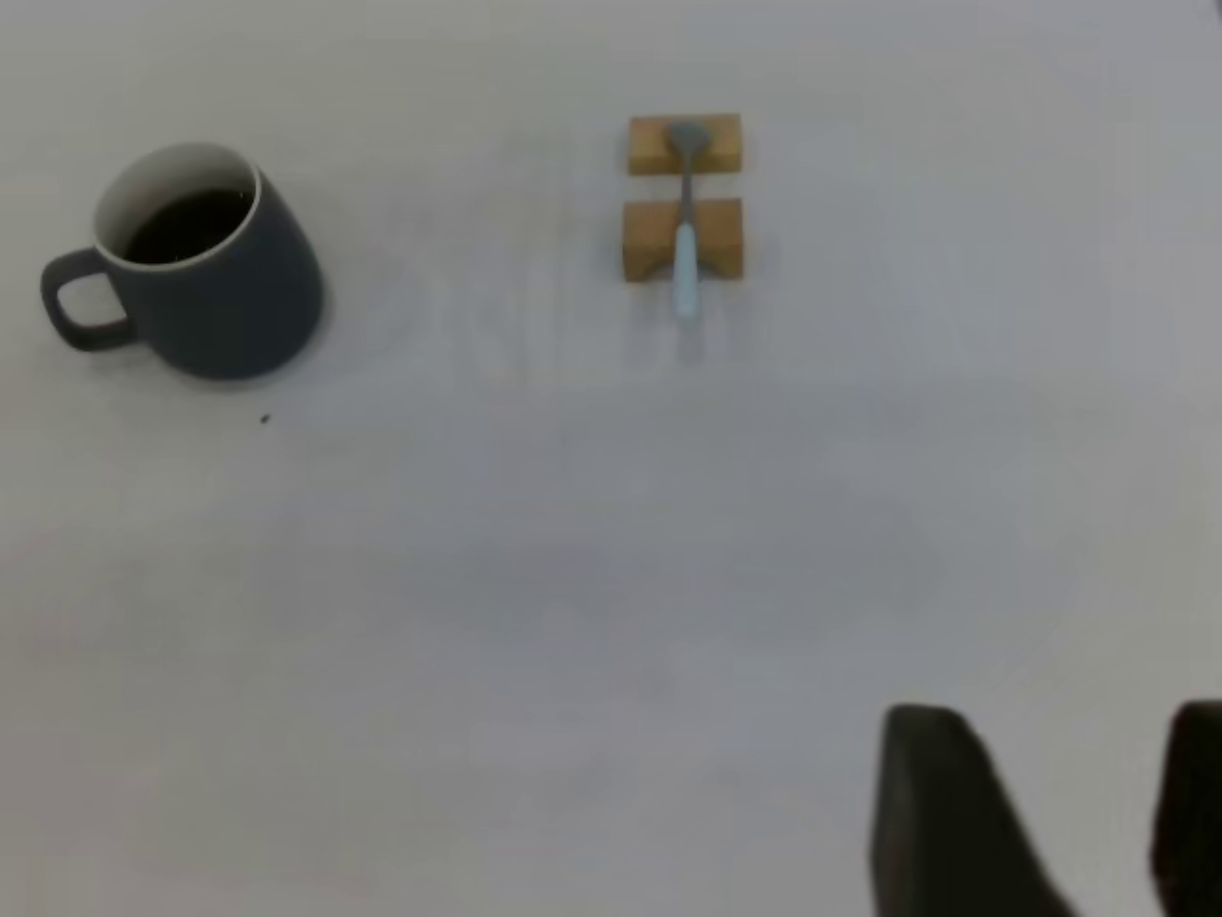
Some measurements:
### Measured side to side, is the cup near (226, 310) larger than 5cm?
Yes

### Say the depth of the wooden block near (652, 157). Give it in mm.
It's 624mm away.

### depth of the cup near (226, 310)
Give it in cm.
It's 53.7cm away.

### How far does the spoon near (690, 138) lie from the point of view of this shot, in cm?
62.1cm.

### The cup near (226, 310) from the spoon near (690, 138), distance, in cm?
I get 25.7cm.

